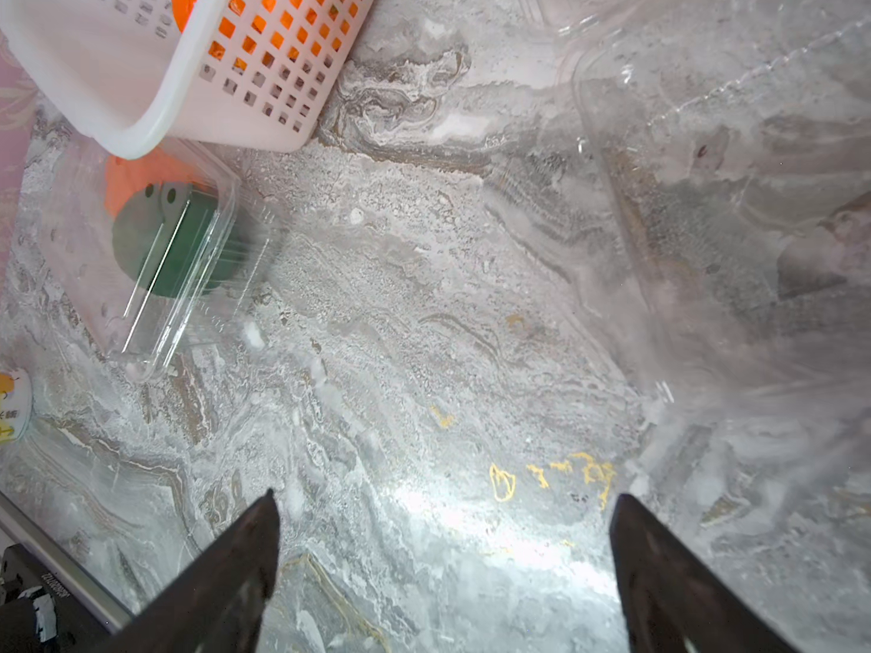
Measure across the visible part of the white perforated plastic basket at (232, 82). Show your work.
Real size ≈ 20.7 cm
Edges: (13, 52), (347, 52)
Size in the image = 347 − 13 = 334 px
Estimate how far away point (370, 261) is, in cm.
24.5
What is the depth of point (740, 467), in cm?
15.6
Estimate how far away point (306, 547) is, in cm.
24.7
